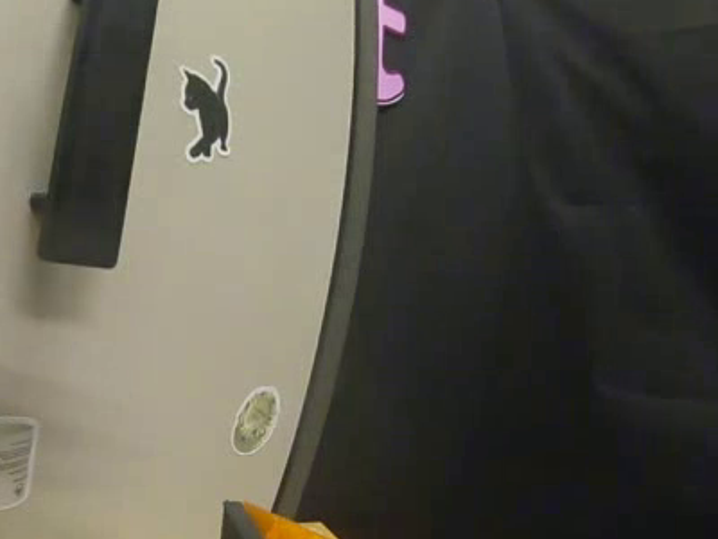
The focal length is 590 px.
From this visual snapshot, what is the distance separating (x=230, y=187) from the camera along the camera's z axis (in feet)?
0.974

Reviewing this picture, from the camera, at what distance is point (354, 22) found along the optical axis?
40.6 cm

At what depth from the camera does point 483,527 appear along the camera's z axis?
116.1 cm

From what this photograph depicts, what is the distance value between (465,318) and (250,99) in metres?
0.945

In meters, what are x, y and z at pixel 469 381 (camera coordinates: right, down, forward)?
(0.254, 0.257, 1.208)

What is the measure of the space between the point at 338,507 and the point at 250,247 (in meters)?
0.926

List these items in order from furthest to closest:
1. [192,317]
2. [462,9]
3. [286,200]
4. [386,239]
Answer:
[462,9] → [386,239] → [286,200] → [192,317]

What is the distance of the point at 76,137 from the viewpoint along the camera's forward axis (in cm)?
18.2

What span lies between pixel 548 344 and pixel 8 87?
3.800 ft

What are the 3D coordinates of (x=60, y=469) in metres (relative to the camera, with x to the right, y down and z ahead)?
(-0.127, 0.106, 0.219)

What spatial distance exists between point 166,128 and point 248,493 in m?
0.271

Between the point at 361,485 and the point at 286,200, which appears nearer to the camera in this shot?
the point at 286,200

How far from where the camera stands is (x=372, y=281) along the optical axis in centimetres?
103.5

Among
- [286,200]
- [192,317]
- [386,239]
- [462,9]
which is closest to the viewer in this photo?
[192,317]

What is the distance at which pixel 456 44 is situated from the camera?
115.6 cm

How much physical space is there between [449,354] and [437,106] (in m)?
0.542

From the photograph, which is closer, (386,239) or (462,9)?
(386,239)

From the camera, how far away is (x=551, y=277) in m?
1.183

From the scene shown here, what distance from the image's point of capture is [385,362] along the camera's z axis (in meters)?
1.072

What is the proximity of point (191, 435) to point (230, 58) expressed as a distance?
0.773 feet

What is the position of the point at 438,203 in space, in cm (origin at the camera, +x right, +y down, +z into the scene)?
(16.4, -13.9, 111.6)

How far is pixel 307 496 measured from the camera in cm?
102.1

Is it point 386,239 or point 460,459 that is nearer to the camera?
point 386,239
